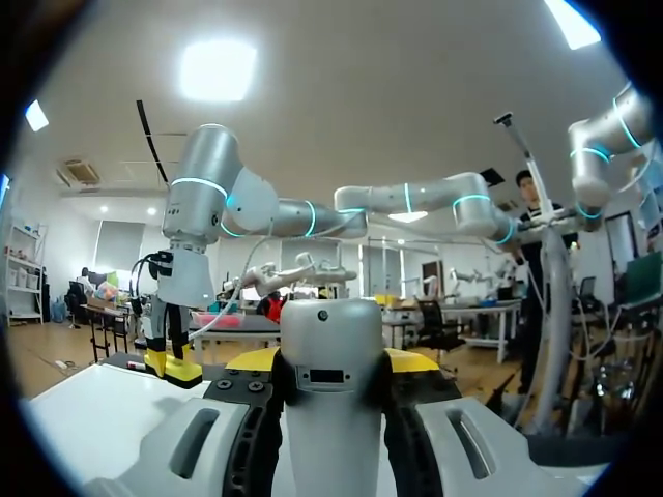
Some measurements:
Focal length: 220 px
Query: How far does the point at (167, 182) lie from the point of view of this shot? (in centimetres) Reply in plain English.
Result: Along the camera's viewing axis, the point at (167, 182) is 261.4 centimetres out.
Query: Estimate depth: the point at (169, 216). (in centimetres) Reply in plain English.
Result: The point at (169, 216) is at a depth of 23.7 centimetres.
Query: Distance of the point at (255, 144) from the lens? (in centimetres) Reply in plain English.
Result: Looking through the camera, the point at (255, 144) is about 224.0 centimetres away.
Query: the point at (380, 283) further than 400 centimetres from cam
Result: Yes
